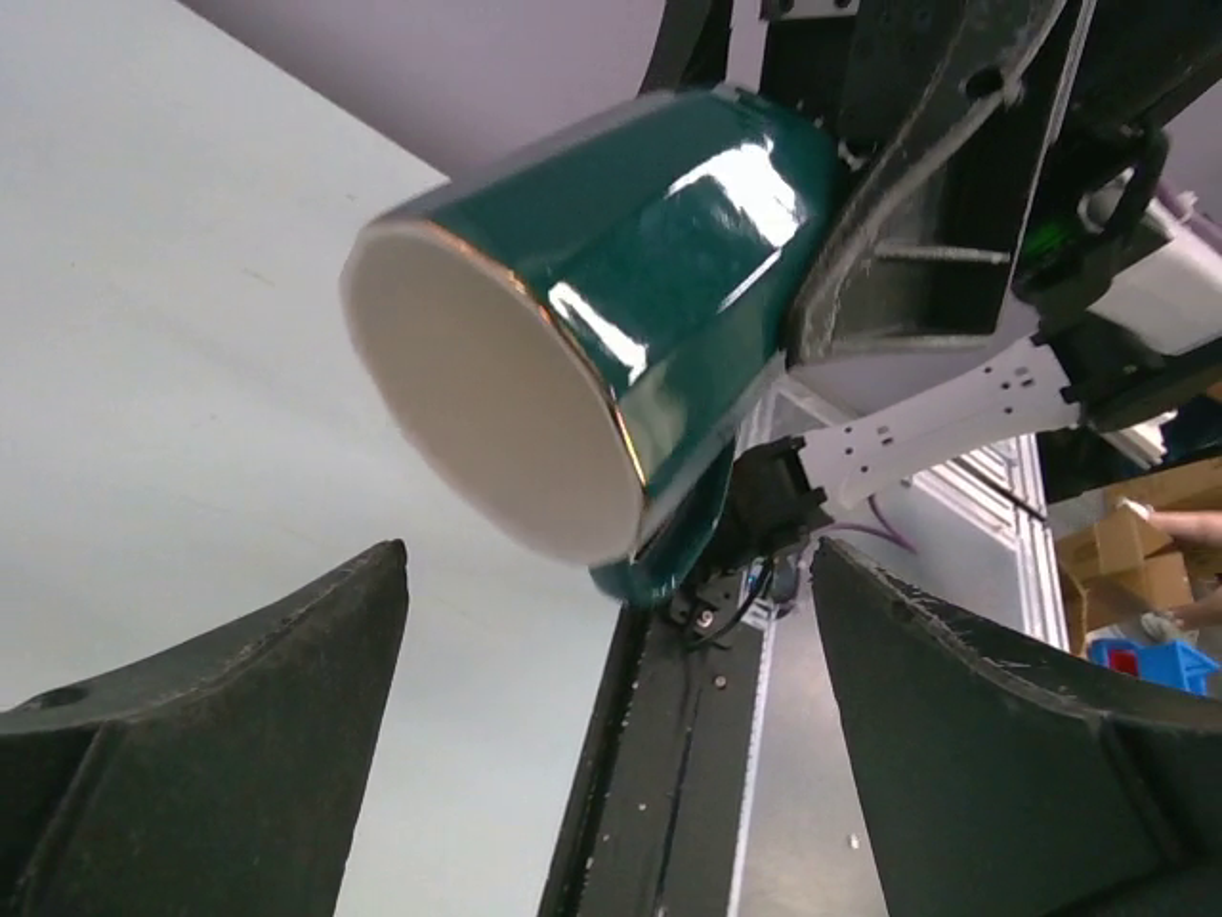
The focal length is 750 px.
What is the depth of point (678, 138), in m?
0.15
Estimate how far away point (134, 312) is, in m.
0.53
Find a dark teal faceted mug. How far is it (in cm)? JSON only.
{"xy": [566, 314], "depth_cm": 12.4}
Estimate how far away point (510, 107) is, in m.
0.75
